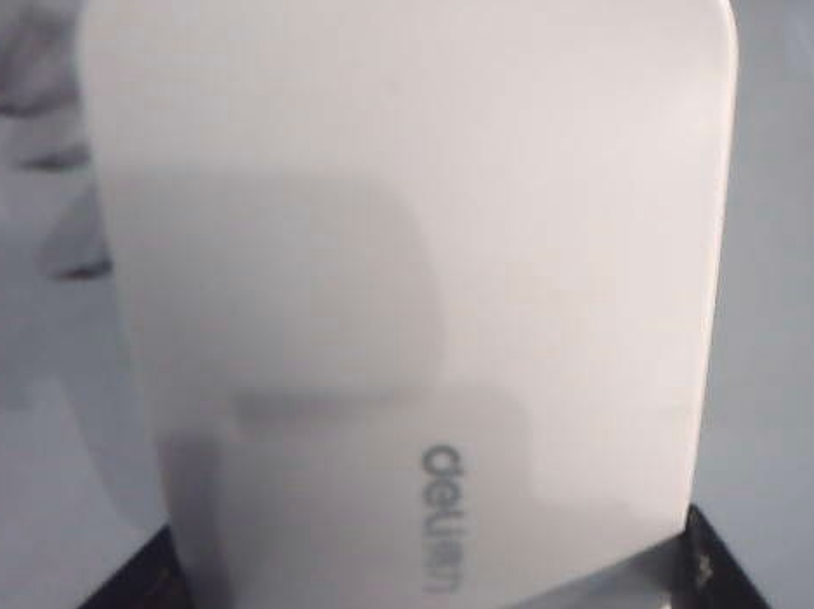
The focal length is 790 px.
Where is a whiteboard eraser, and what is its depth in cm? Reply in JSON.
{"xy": [410, 236], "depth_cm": 8.3}
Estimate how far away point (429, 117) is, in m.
0.079
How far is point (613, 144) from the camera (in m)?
0.082
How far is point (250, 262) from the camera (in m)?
0.082
